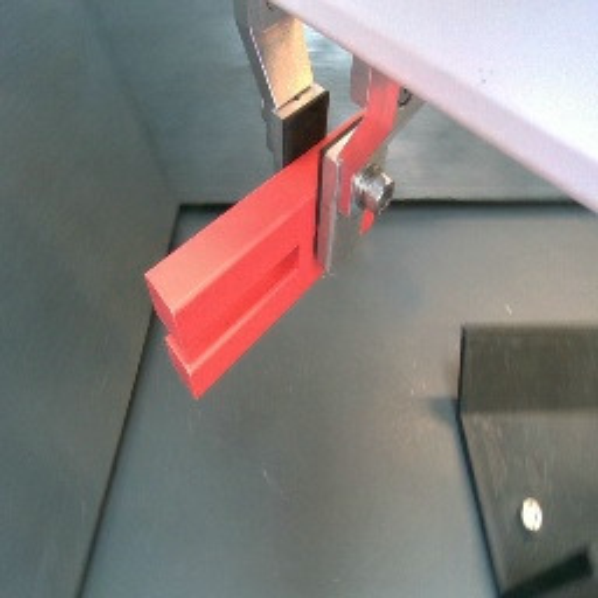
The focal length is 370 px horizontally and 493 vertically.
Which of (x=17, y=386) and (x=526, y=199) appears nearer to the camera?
(x=17, y=386)

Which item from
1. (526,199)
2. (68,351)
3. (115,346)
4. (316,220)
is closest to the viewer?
(316,220)

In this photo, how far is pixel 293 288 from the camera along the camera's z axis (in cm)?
14.7

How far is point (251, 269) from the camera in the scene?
4.72 inches

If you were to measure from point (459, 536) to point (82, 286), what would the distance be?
24.4 centimetres

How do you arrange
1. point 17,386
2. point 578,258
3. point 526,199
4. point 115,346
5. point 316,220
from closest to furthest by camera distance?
point 316,220 → point 17,386 → point 115,346 → point 578,258 → point 526,199

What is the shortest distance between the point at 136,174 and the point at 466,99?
0.913 ft

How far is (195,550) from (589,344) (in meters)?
0.240

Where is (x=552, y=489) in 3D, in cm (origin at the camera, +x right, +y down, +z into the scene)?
(14.2, 7.7, 19.7)

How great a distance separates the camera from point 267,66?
4.90 inches

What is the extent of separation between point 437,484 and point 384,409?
1.71 inches

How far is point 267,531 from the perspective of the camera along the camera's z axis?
197 mm

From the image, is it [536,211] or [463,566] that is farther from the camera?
[536,211]

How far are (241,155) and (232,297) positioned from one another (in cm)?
21.6

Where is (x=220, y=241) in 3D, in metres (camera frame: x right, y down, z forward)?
(-0.022, -0.014, 0.115)

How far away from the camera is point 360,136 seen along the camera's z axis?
11.4 centimetres

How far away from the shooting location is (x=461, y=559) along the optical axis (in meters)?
0.188

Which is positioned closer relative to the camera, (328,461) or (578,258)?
(328,461)

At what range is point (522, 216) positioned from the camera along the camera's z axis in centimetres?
31.3

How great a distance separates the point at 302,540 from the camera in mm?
194

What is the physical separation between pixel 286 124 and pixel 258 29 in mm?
26

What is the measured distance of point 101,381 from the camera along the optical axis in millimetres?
218

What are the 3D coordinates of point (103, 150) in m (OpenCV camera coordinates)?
(-0.141, -0.085, 0.271)
